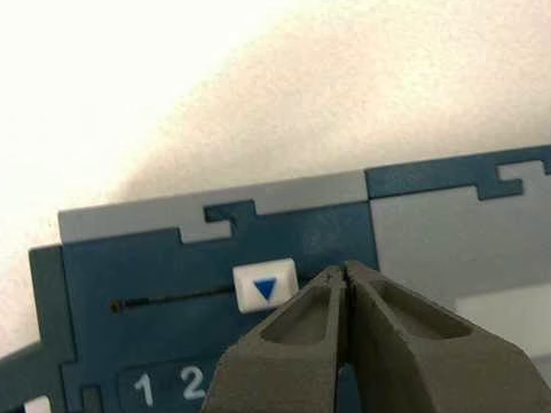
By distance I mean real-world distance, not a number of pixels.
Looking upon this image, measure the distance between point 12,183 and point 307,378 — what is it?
0.217m

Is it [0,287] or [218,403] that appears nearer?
[218,403]

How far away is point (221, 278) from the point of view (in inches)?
6.32

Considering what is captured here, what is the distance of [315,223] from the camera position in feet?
0.529

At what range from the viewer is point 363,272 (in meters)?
0.127

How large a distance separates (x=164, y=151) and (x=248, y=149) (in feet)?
0.133

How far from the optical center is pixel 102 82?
24.7 centimetres

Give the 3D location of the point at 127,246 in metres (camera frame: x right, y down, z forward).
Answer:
(-0.046, 0.013, 0.160)

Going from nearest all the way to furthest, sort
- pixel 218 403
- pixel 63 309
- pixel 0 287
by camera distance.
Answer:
pixel 218 403
pixel 63 309
pixel 0 287

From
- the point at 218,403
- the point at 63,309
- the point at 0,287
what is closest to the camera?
the point at 218,403

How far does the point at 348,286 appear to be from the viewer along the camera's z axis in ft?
0.413

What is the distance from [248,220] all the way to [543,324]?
10.6cm

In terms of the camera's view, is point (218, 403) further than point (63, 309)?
No

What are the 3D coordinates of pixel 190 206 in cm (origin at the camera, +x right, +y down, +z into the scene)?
(-2.7, 0.0, 16.1)

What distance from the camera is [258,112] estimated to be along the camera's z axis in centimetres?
24.7

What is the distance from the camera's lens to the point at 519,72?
24.9 centimetres

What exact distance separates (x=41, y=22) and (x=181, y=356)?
18.2 cm

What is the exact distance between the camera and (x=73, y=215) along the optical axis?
16.0 cm

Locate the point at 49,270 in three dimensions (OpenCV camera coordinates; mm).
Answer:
(-70, 20, 160)

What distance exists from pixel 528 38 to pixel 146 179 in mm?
209

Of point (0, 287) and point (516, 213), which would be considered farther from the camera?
point (0, 287)

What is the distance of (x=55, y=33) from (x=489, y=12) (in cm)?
21.9

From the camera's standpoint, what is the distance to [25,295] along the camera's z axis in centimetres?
24.5
